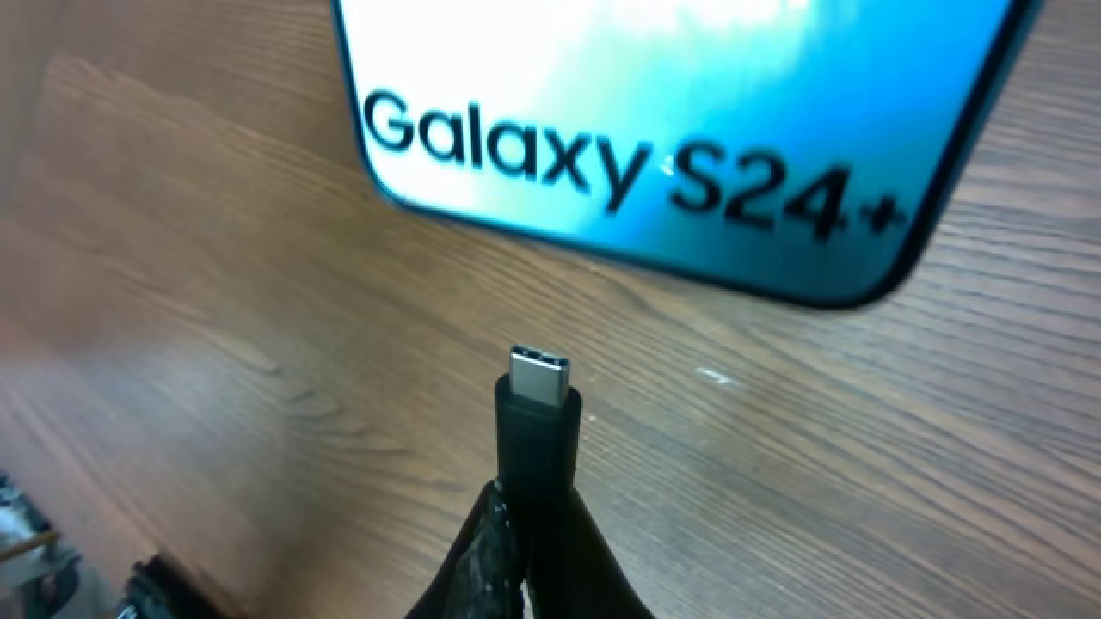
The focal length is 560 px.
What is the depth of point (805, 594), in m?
0.279
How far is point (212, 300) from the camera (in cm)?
46.9
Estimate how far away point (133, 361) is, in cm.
50.8
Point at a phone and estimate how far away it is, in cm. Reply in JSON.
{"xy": [719, 140], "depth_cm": 5.7}
